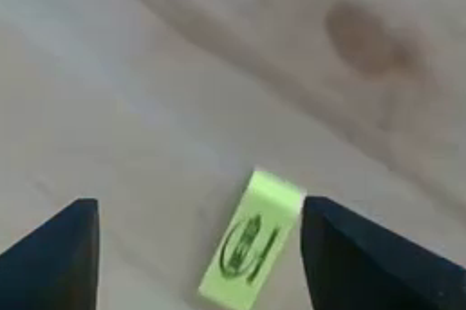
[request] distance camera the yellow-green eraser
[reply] 20.9 centimetres
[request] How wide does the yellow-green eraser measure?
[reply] 2.0 centimetres
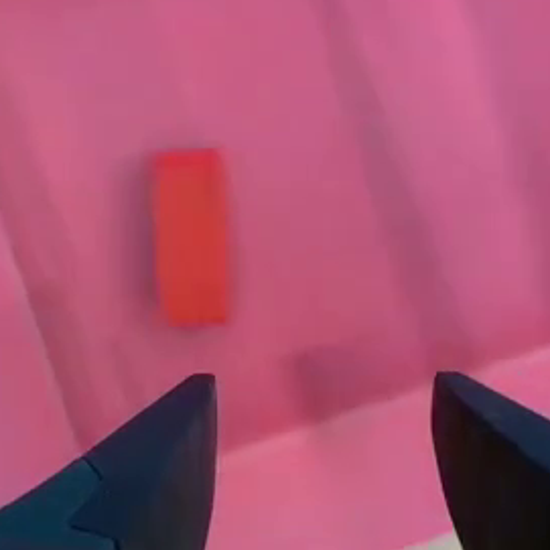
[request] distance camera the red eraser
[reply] 18.9 centimetres
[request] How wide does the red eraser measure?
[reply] 2.1 centimetres
